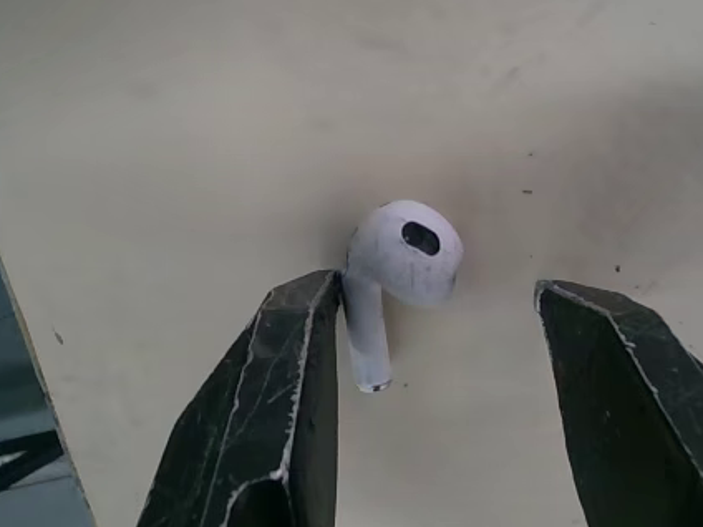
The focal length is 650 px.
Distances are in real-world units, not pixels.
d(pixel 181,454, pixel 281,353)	0.6 inches
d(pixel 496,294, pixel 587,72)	1.4 inches
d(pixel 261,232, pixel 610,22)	2.4 inches
